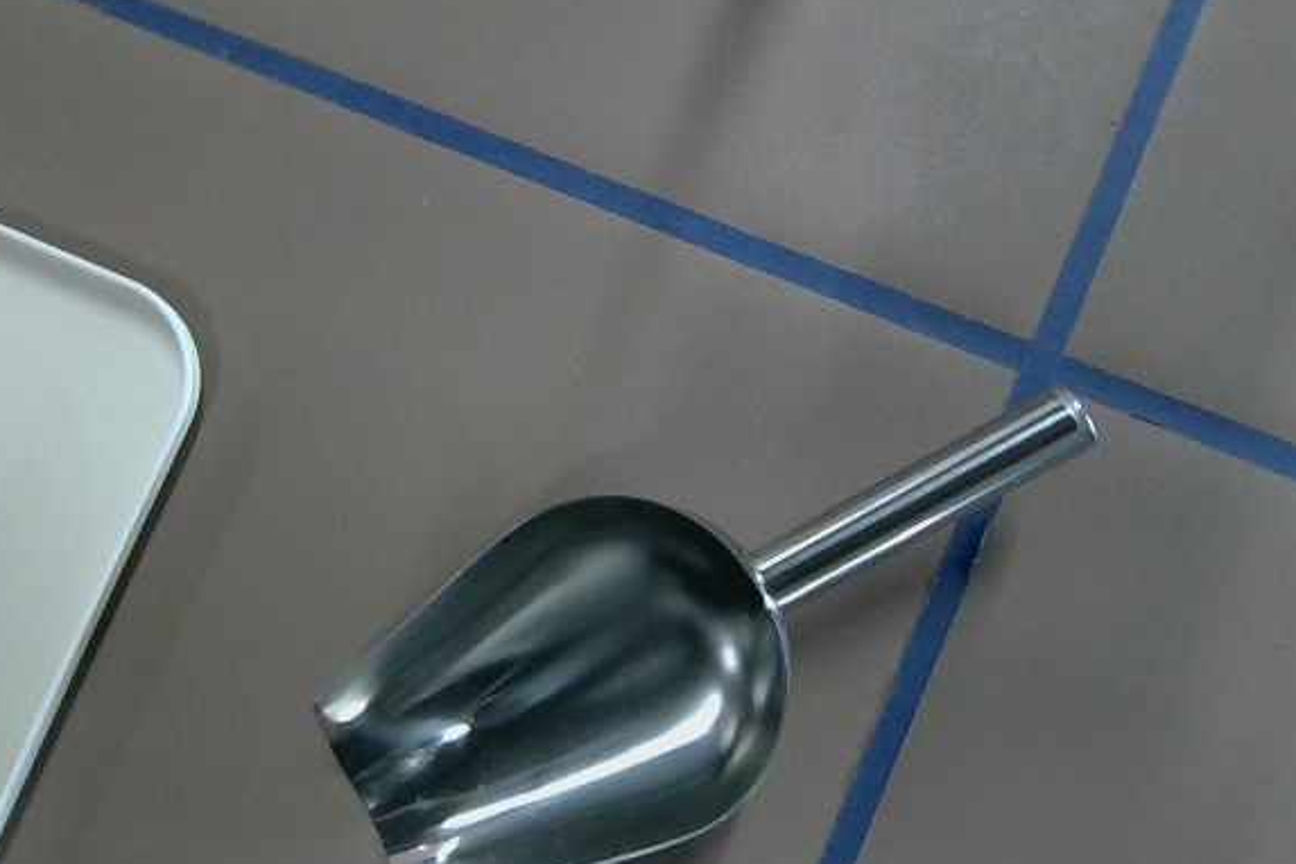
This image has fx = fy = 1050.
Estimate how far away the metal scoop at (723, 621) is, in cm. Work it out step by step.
Actual size ≈ 23.9 cm
Edge pixels: (363, 802), (1093, 436)
Size in pixels = √((1093 - 363)² + (802 - 436)²) = 817 px
Distance from the camera = focal length × actual size / size in pixels = 1050 × 23.9 / 817 = 30.7 cm
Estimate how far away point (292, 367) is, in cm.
34.1
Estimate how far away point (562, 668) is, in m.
0.307
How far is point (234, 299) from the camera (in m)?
0.345
